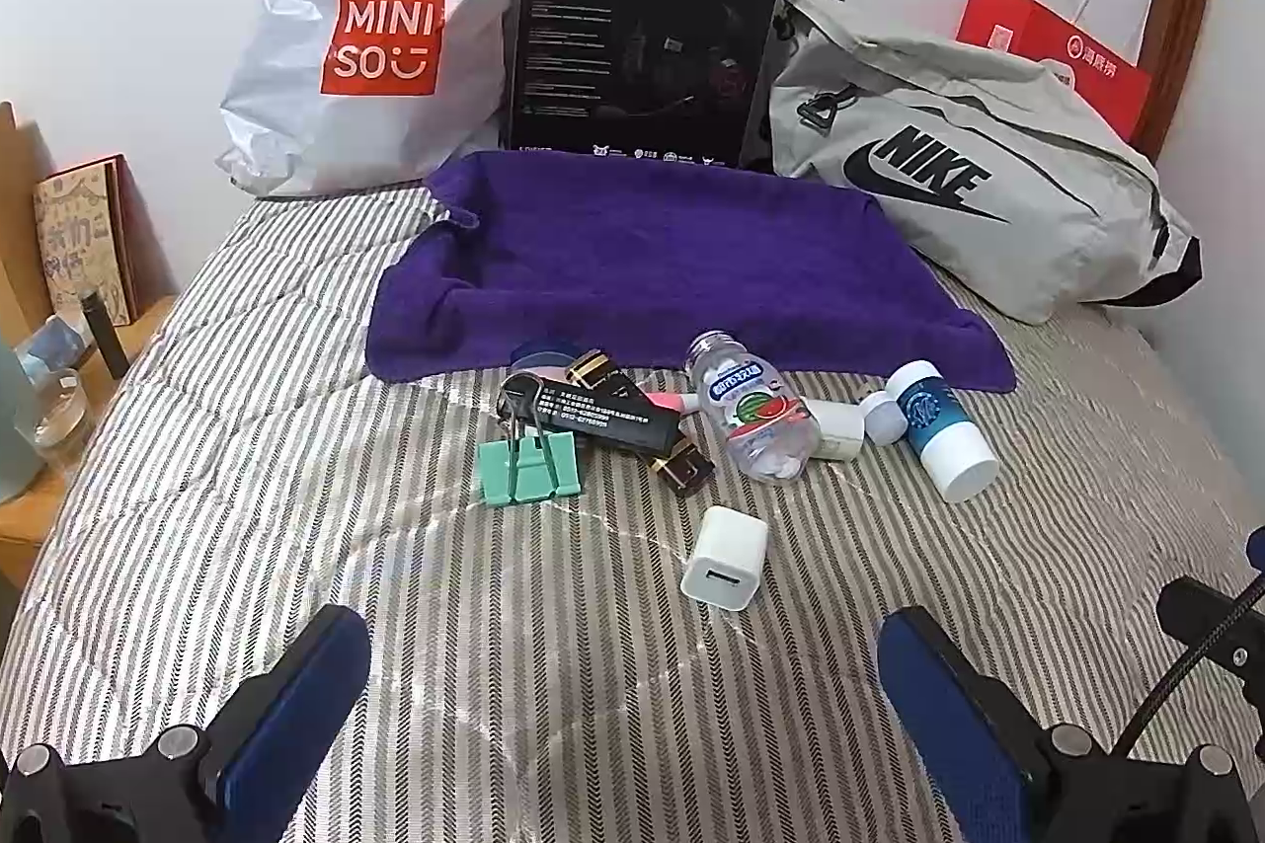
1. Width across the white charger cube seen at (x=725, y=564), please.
26 mm
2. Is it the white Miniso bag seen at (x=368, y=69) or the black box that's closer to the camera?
The white Miniso bag
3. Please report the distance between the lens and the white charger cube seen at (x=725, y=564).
216 mm
